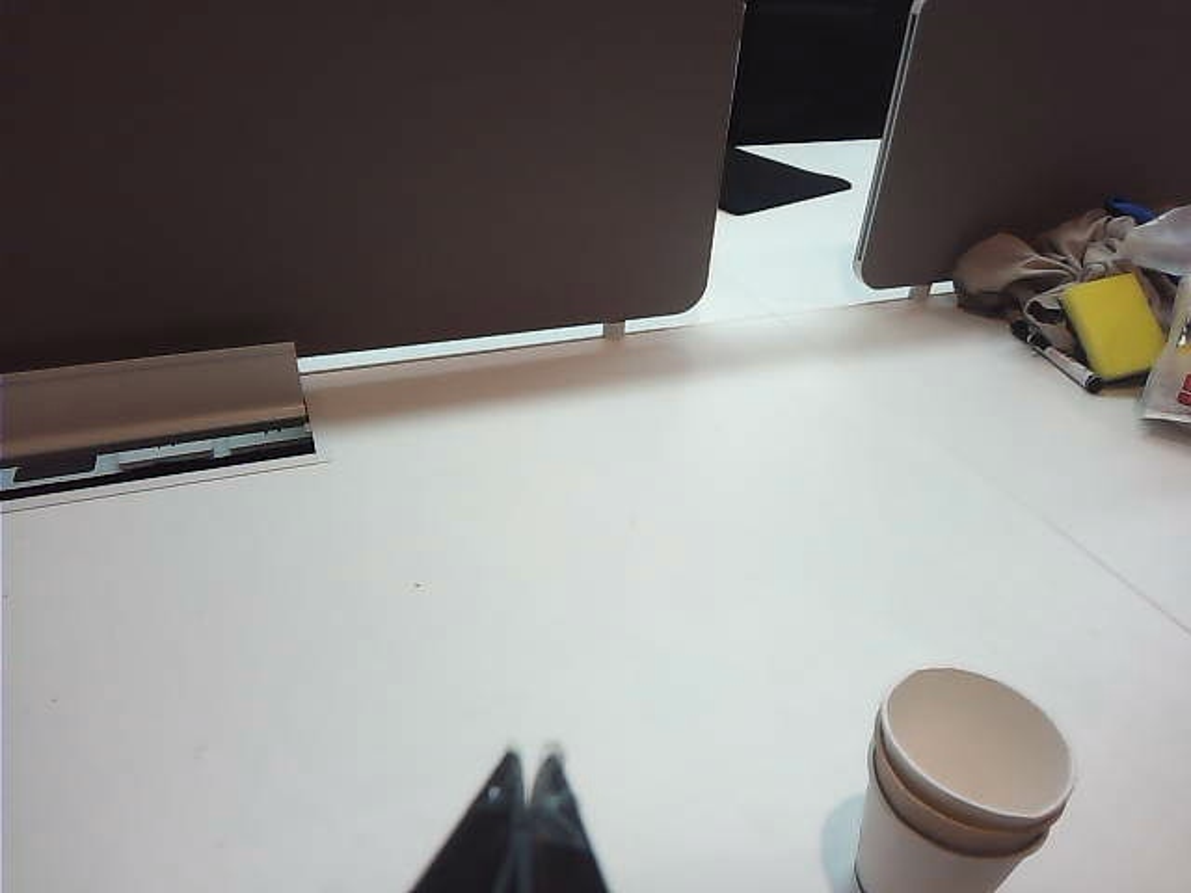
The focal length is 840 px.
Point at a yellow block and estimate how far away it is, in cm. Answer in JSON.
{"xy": [1110, 315], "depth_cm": 85.5}
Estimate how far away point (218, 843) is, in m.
0.401
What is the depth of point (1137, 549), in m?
0.634
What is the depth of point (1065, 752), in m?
0.334
